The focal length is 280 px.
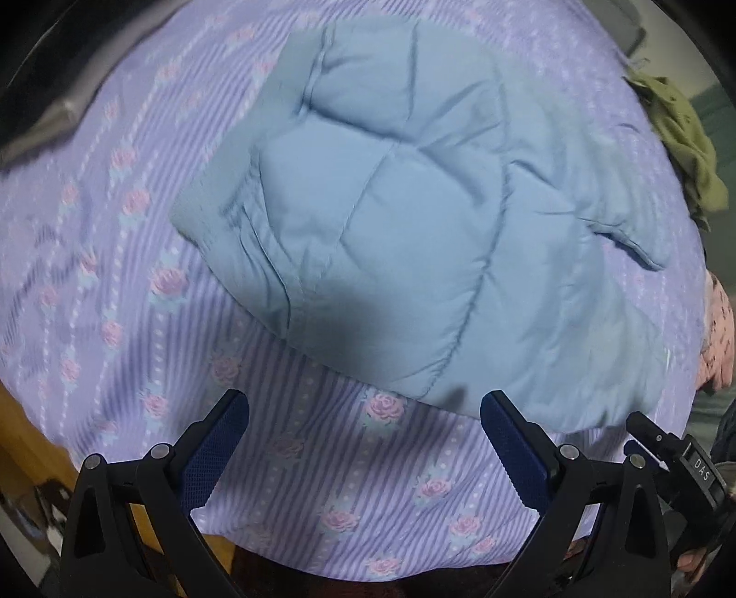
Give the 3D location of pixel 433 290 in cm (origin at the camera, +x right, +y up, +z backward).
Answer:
(3.1, 1.1, -13.0)

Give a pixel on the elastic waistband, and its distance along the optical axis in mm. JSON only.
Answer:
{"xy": [221, 183], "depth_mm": 126}

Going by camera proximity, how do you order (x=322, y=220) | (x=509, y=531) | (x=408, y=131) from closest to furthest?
(x=322, y=220) → (x=408, y=131) → (x=509, y=531)

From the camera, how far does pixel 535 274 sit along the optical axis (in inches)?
5.62

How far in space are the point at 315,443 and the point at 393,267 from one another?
0.113 m

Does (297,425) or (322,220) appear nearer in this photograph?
(322,220)

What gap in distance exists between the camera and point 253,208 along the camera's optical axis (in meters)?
0.123

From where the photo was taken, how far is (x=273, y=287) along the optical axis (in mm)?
128

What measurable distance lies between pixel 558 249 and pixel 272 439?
21.6 cm

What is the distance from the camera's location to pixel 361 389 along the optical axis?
16.1 cm

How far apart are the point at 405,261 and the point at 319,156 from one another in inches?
2.77

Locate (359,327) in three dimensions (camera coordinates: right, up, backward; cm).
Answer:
(-0.4, -0.7, -13.2)

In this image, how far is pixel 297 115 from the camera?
139mm

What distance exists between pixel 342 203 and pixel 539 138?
171 mm

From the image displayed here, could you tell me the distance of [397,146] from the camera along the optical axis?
0.146m

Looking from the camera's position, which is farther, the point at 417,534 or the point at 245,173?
the point at 417,534

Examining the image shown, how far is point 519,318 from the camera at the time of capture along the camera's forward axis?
142 mm

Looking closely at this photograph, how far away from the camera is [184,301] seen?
0.142 m
